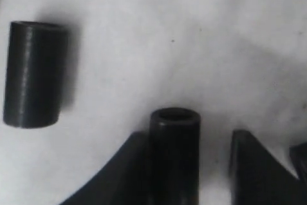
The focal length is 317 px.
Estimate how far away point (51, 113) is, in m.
0.106
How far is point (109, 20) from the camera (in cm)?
11.5
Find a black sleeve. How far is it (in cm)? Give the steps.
Position in the image: (174, 163)
Edges: (150, 163), (199, 164)
Span in the image = √((199 − 150)² + (164 − 163)²) = 49 px
Actual span ≈ 1.6 cm
Distance = focal length × actual span / span in the image = 317 × 1.6 / 49 = 10.4 cm
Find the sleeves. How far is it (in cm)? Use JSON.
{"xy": [35, 73], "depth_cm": 10.0}
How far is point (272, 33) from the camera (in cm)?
11.5
